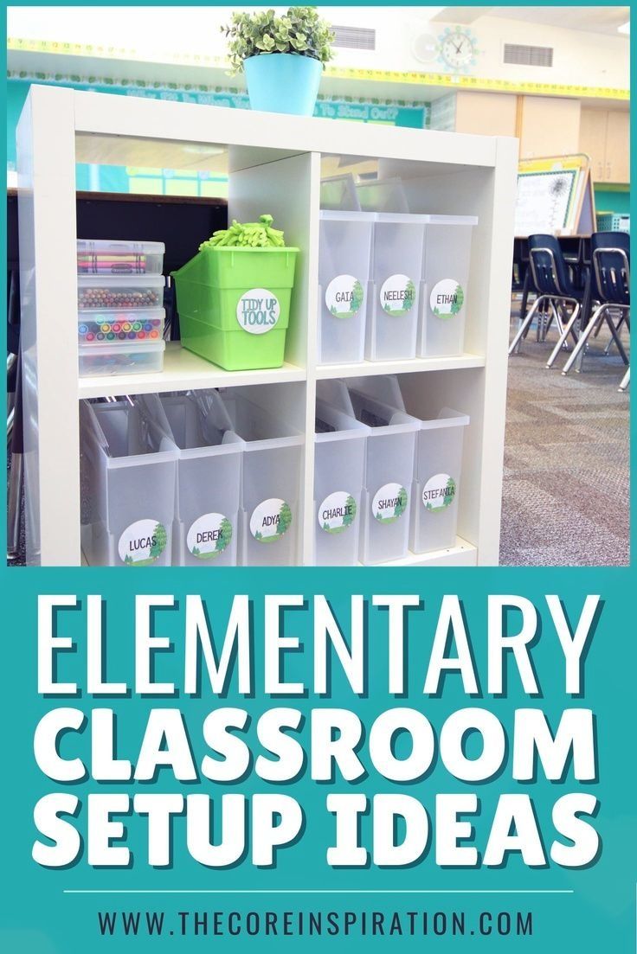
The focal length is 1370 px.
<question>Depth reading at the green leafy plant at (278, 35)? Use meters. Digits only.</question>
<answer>2.20</answer>
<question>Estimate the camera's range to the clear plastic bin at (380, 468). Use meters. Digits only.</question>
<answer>2.36</answer>
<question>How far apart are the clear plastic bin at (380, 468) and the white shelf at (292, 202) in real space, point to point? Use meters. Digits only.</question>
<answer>0.48</answer>
